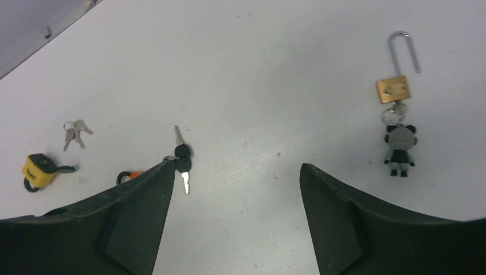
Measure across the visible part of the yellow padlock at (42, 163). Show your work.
Real size ≈ 5.3 cm
Edges: (37, 153), (51, 181)
Size in pixels = √((51 − 37)² + (181 − 153)²) = 31 px
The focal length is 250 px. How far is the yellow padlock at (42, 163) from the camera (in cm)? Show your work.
Distance = focal length × real size ÷ size in pixels = 250 × 5.3 ÷ 31 = 42.7 cm
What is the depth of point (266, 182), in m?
0.321
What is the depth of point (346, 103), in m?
0.301
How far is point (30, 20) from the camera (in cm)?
43.4
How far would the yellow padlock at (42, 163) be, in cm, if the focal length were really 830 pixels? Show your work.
Distance = focal length × real size ÷ size in pixels = 830 × 5.3 ÷ 31 = 141.9 cm
